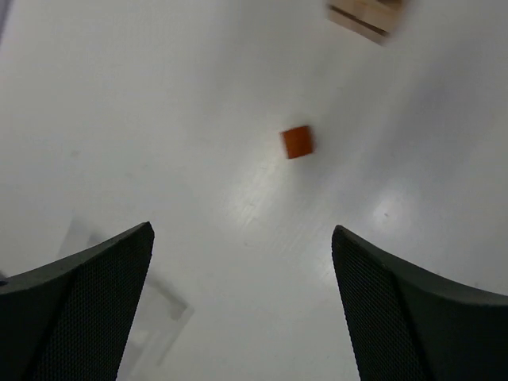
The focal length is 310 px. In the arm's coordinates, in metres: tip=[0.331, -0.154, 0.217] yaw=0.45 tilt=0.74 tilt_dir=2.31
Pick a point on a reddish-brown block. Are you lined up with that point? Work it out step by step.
Reddish-brown block: pixel (297, 138)
Spot straight below the gripper: (296, 176)
Error right in the picture ≈ 0.002 m
Error up in the picture ≈ 0.043 m
Picture right, in the arm's axes = (cos(yaw), sin(yaw)) = (cos(0.45), sin(0.45)) = (0.900, 0.435)
Picture up, in the arm's axes = (-sin(yaw), cos(yaw)) = (-0.435, 0.900)
Move = error right * picture right + error up * picture up = 0.002 * (0.900, 0.435) + 0.043 * (-0.435, 0.900) = (-0.017, 0.040) m
Goal = tip + move = (0.331, -0.154) + (-0.017, 0.040) = (0.314, -0.114) m
Distance to move = sqrt((-0.017)^2 + 0.040^2) = 0.043 m
Lined up (within 0.02 m)? 0.043 >= 0.02, so no
